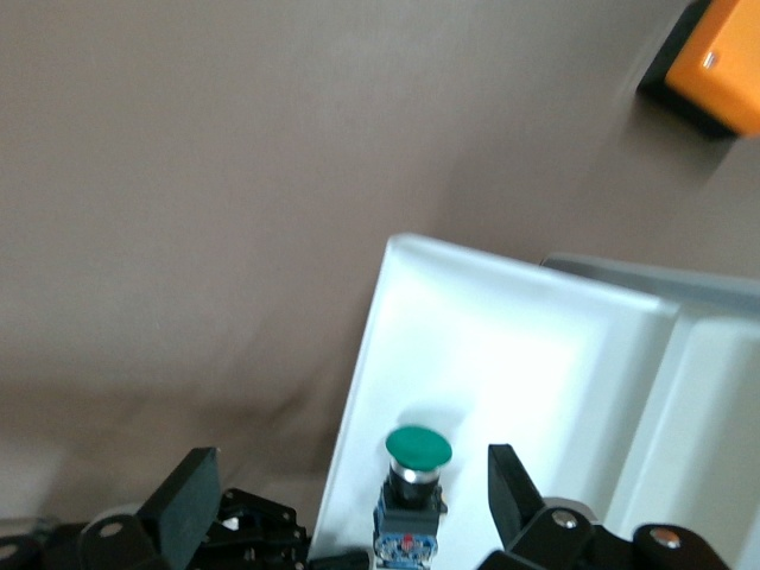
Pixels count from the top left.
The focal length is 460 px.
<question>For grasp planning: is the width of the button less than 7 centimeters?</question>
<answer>Yes</answer>
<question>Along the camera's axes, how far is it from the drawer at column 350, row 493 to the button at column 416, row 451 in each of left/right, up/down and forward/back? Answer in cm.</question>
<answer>3.6 centimeters right / 3.1 centimeters up / 1.9 centimeters back</answer>
